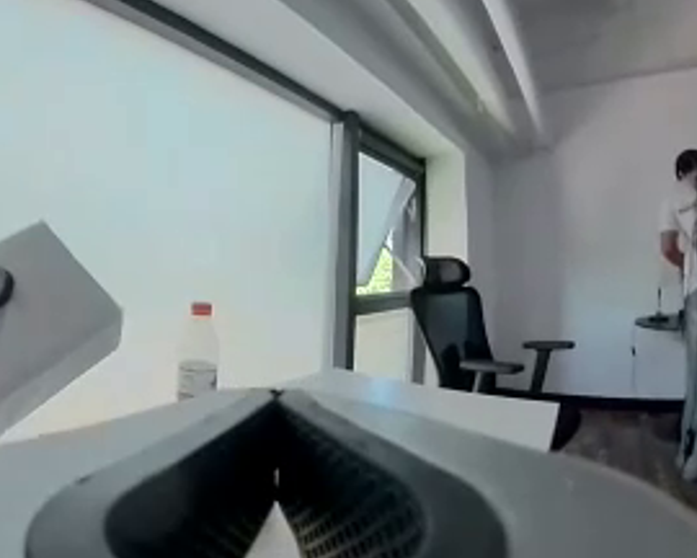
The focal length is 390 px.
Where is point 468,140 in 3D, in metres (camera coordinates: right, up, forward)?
(0.793, 0.855, 2.392)

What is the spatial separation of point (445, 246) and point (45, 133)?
2089 mm

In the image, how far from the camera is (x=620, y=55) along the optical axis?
2.420 metres

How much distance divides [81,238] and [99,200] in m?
0.110

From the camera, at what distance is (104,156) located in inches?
33.03

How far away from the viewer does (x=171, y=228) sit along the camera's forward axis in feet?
3.414

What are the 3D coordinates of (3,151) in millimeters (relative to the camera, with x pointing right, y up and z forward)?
(-756, 249, 624)

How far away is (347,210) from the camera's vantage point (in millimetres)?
1659

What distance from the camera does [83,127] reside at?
0.776 metres

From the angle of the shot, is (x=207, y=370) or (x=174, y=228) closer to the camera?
(x=207, y=370)

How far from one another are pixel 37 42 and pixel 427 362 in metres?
2.473

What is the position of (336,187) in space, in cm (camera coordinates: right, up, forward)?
(-4.5, 39.7, 167.6)

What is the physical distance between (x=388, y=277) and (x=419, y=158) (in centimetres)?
75.5

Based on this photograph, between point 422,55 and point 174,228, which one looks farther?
point 422,55

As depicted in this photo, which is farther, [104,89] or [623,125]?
[623,125]

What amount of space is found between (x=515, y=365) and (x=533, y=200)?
1922 mm

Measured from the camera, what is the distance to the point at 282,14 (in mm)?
909

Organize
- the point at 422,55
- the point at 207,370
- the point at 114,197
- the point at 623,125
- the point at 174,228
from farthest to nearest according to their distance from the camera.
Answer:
the point at 623,125 → the point at 422,55 → the point at 174,228 → the point at 114,197 → the point at 207,370

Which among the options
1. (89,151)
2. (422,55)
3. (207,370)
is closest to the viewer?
(207,370)

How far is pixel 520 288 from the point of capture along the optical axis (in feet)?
9.856

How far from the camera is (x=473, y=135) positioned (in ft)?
8.116

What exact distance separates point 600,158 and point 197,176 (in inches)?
112.38

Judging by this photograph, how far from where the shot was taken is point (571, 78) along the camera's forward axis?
2628mm
